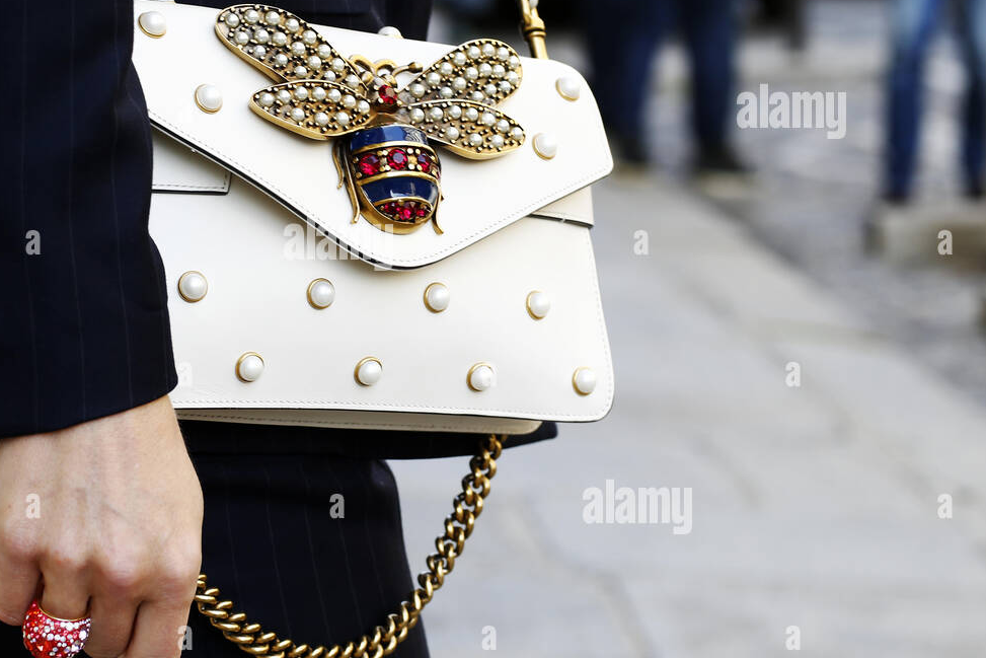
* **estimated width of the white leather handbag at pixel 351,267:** 0.266 metres
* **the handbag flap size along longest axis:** 0.218 metres
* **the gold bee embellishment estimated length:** 0.149 metres
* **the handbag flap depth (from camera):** 1.046 metres
